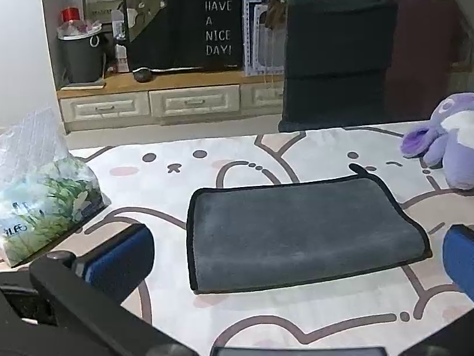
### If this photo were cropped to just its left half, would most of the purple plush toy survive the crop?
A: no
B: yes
A

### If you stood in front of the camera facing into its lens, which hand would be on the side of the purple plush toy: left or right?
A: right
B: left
B

